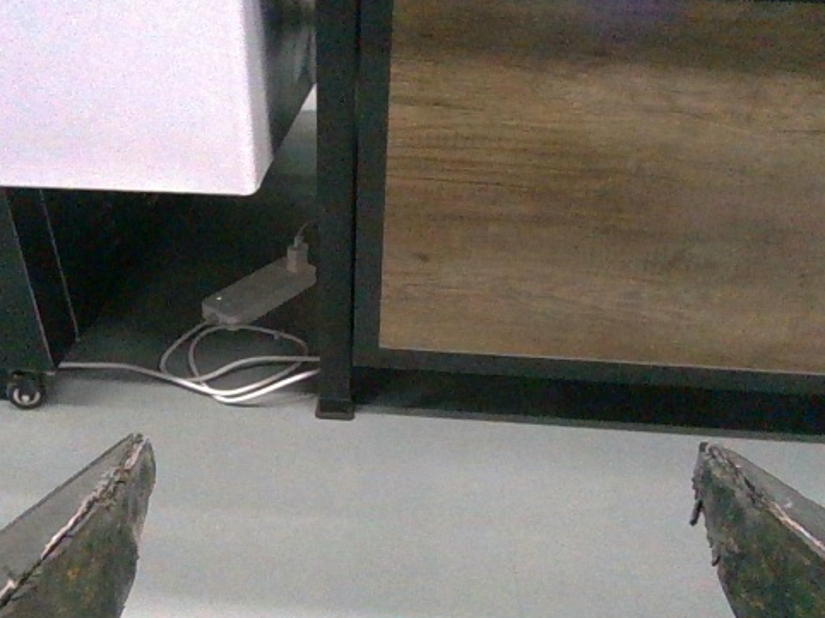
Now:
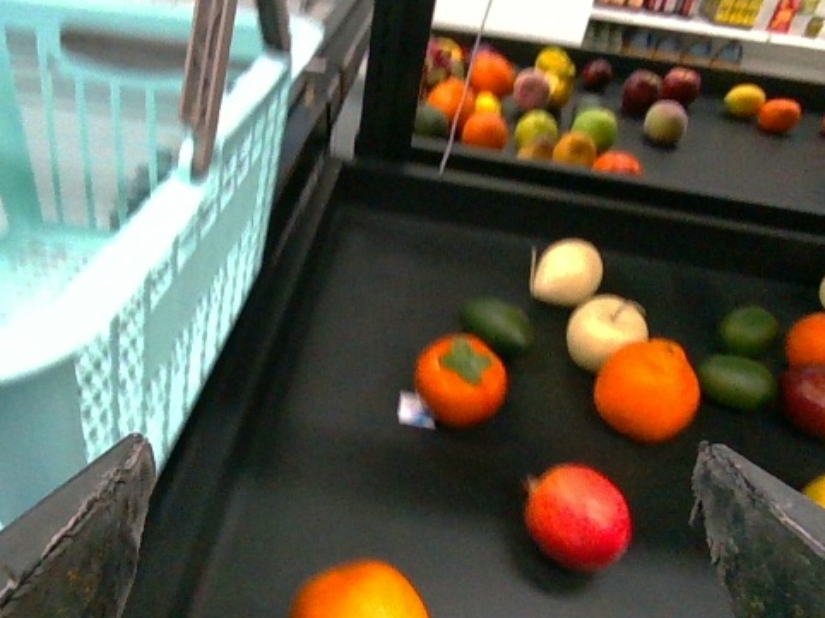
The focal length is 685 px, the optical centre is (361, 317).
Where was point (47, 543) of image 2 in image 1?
on the gripper
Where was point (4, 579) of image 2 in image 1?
on the gripper
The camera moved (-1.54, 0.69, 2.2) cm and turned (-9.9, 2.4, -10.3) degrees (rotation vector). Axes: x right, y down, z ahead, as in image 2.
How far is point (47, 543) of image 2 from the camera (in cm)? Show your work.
In image 1: it moves with the camera, so can't triangulate
Estimated depth ≈ 7.4 cm
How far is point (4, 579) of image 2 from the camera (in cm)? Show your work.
In image 1: it moves with the camera, so can't triangulate
Estimated depth ≈ 6.9 cm
